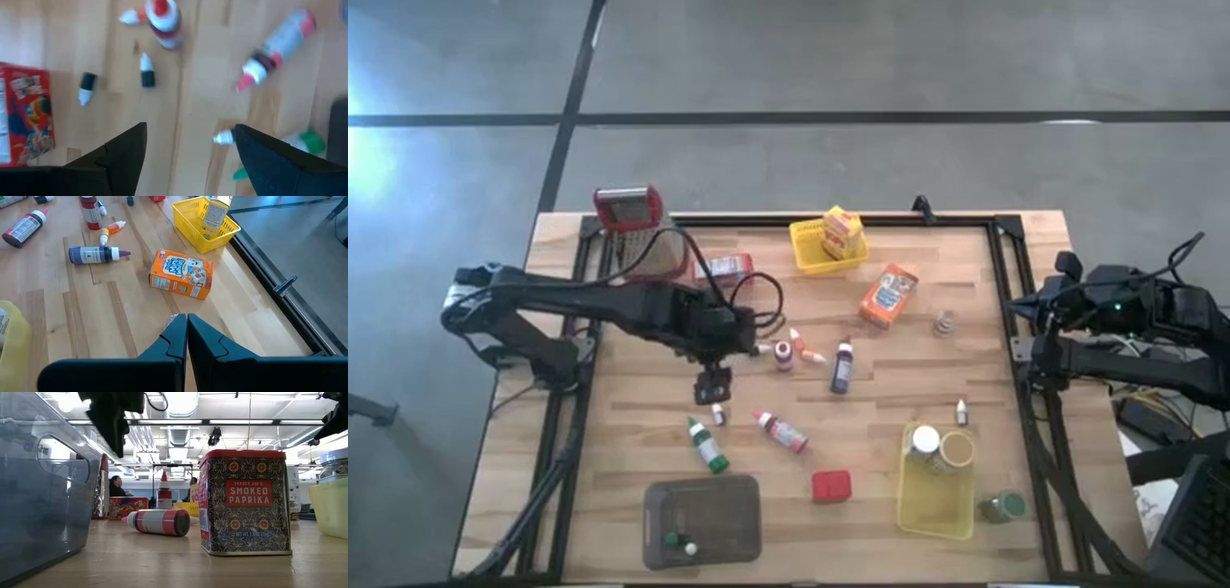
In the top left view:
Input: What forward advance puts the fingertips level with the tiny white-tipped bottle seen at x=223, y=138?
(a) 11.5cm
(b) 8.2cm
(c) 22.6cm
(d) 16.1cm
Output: a
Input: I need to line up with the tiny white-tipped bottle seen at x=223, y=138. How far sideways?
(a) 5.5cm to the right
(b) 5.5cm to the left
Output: a
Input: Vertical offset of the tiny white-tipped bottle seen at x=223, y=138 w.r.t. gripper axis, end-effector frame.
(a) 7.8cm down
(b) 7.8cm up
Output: a
